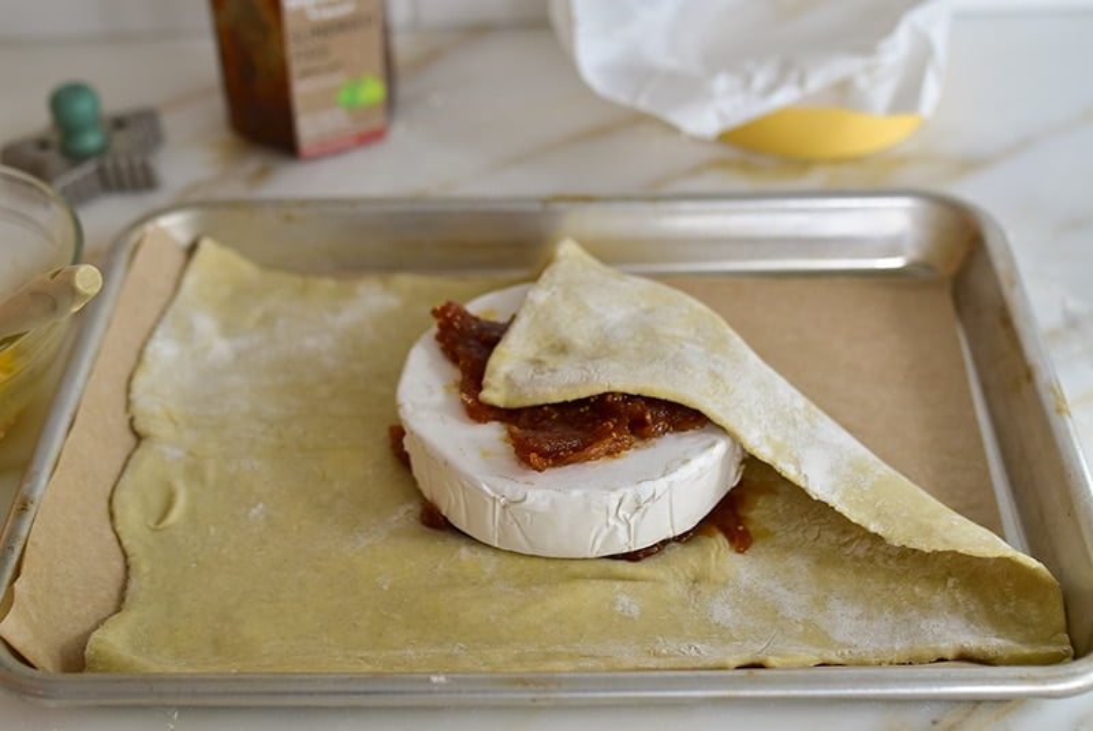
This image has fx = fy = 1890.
Input: distance from camera to the wheel of brie?
a: 36.0 cm
b: 12.2 cm
c: 61.9 cm
d: 21.0 cm
Output: c
Input: need distance the teal cap at (78, 120) to the wheel of brie at (562, 492)
a: 21.4 cm
b: 43.0 cm
c: 30.4 cm
Output: c
Input: Let me know the depth of the teal cap.
a: 79.4 cm
b: 40.0 cm
c: 157.6 cm
d: 312.8 cm
Output: a
Input: Please tell me the depth of pixel (610, 243) as seen from the camera.
a: 76.6 cm
b: 7.6 cm
c: 16.4 cm
d: 35.4 cm
Output: a
Input: For the log: distance between pixel (610, 243) and pixel (301, 396)?
a: 22.8 cm
b: 14.5 cm
c: 9.2 cm
Output: b
Input: distance camera pixel (1082, 328)
a: 16.8 cm
b: 73.6 cm
c: 35.2 cm
Output: b
